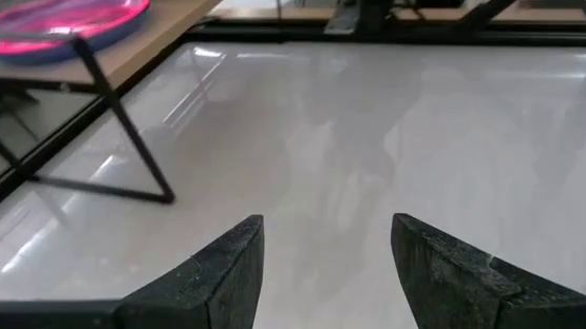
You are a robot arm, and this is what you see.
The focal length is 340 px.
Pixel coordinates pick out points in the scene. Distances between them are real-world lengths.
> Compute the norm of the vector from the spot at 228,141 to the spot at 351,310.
10.0 in
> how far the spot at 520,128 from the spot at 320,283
11.9 in
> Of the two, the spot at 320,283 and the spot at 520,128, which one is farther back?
The spot at 520,128
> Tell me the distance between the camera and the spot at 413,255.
3.4 in
